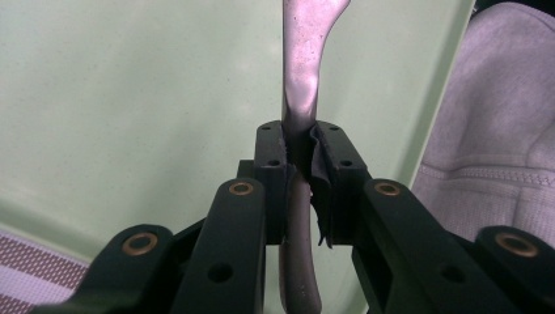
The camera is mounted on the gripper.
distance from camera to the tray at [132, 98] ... 0.153 metres
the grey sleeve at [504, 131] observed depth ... 0.211 metres
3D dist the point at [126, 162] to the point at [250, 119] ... 0.073 metres
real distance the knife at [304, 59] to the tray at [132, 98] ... 0.105 metres
